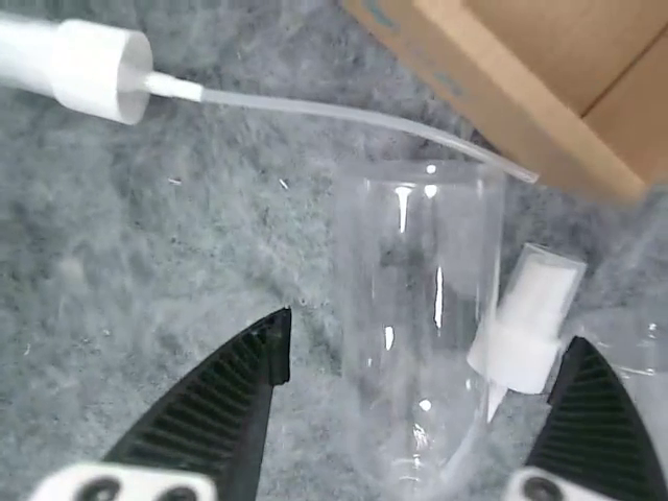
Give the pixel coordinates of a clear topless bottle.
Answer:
(418, 303)

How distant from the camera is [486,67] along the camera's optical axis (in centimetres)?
8.5

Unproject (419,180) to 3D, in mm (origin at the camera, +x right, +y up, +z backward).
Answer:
(23, 22, -147)

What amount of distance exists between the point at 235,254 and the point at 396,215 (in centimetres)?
5.3

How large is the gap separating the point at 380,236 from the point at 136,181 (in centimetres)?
7.7

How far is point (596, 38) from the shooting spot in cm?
13.7

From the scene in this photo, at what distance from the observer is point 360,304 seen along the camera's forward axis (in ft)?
0.51

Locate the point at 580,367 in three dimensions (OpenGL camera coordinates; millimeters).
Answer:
(53, -26, -105)

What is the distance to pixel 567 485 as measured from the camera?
0.235 ft

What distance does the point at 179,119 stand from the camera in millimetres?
140

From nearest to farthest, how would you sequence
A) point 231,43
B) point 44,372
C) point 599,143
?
point 599,143 → point 231,43 → point 44,372

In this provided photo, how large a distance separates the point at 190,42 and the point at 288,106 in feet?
0.11

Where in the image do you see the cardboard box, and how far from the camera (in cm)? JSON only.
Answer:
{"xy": [521, 85], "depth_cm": 8.5}

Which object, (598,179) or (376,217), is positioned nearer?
(598,179)

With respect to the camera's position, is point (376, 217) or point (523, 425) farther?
point (523, 425)

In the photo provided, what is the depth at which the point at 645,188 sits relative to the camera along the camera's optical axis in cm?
8.9

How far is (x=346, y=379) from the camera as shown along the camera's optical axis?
161 millimetres

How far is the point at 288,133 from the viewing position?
142 mm

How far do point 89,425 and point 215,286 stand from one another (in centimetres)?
6.7
